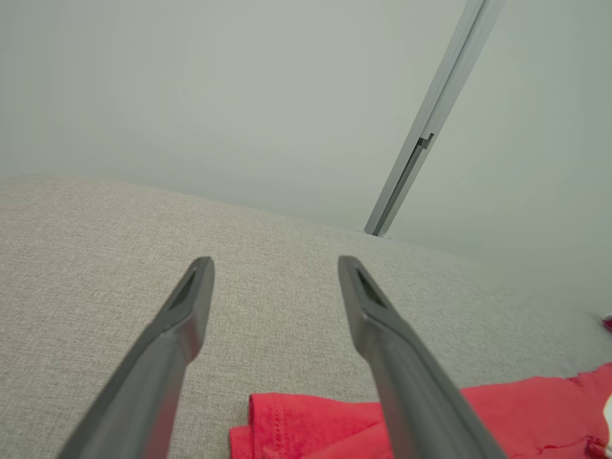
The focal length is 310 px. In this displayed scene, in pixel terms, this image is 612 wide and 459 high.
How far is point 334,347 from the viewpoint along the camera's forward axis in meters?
0.245

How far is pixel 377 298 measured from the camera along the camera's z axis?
8.5 centimetres

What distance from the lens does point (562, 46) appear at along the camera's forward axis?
0.644 metres

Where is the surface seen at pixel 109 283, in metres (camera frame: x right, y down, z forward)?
(-0.156, 0.043, 0.234)

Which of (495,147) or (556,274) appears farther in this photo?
(556,274)

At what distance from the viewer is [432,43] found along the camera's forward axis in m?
0.617

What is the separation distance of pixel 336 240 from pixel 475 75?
0.506 meters

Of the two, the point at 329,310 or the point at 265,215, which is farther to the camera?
the point at 265,215

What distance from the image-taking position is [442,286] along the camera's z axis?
1.267 feet

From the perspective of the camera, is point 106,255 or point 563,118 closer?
point 106,255

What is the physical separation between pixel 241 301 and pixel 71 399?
0.434 feet

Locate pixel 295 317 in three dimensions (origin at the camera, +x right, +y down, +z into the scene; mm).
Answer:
(-9, 75, 261)

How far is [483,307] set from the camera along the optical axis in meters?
0.370

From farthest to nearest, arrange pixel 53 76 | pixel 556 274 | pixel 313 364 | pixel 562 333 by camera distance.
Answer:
pixel 556 274 → pixel 53 76 → pixel 562 333 → pixel 313 364

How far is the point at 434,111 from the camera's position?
2.257ft

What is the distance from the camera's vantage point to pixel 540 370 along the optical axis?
299 mm

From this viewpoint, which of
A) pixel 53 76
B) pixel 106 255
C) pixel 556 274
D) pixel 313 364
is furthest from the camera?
pixel 556 274

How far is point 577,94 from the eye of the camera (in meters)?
0.693

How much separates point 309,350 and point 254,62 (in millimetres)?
554

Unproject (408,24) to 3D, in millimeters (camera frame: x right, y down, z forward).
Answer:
(189, -380, 598)

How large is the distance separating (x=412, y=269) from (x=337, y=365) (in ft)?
0.699

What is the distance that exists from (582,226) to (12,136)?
1.392m

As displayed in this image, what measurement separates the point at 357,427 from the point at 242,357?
86 millimetres
